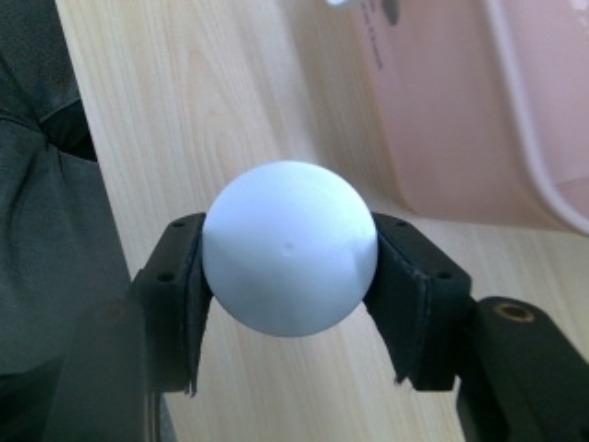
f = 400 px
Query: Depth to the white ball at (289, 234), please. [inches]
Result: About 3.4 in.
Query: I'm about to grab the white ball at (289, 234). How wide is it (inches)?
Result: About 1.5 in.
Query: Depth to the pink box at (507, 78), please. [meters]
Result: About 0.091 m.
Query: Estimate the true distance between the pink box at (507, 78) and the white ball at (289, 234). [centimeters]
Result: About 6.2 cm.
